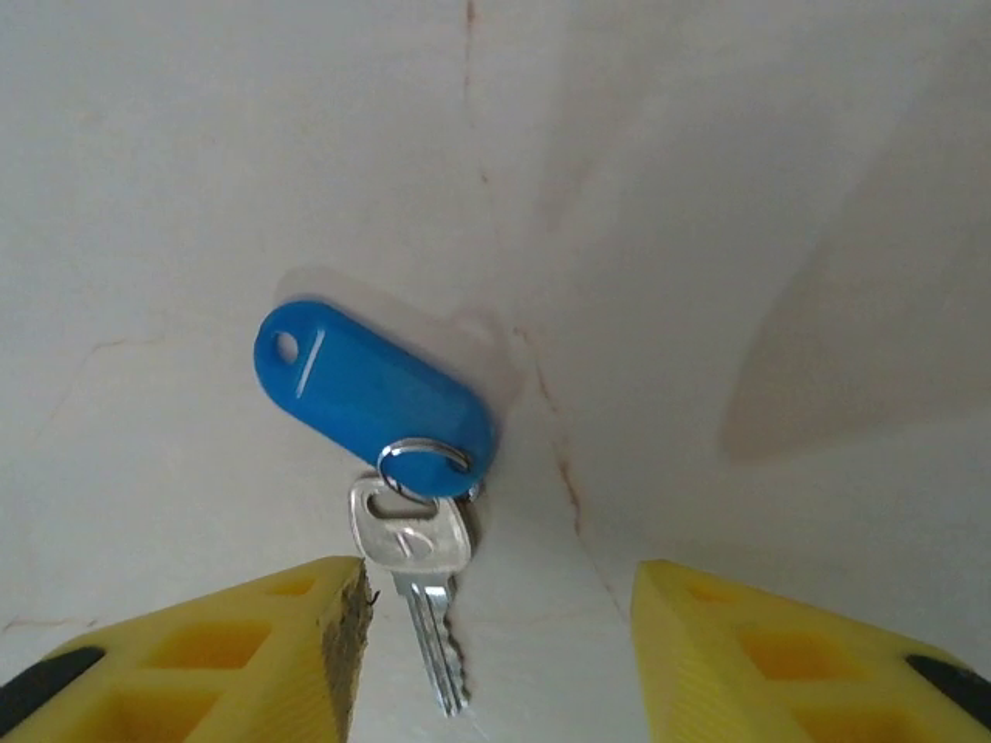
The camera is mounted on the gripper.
Sanity check: how long is the tiny blue plastic-headed key really?
A: 5 centimetres
B: 12 centimetres
C: 19 centimetres
D: 8 centimetres
Answer:
A: 5 centimetres
For a 1 centimetre opening, is the tiny blue plastic-headed key narrow enough?
A: No
B: Yes
Answer:
A: No
what depth is the tiny blue plastic-headed key at
A: 11 centimetres
B: 6 centimetres
Answer:
A: 11 centimetres
